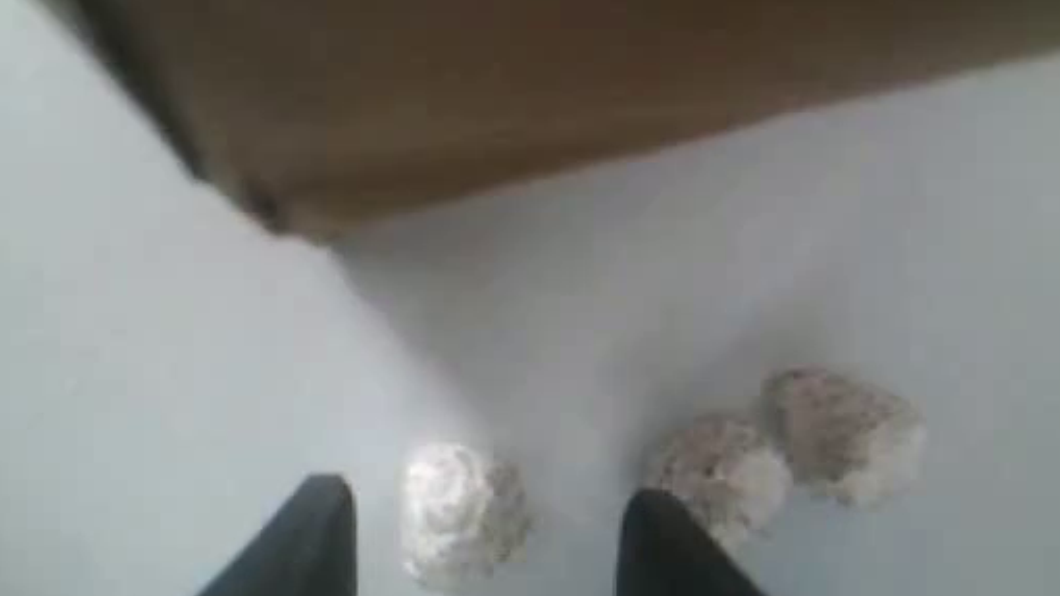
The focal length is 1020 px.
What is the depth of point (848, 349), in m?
0.15
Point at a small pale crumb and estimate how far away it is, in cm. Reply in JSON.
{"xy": [727, 474], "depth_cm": 13.6}
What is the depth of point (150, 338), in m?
0.13
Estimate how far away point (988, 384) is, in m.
0.15
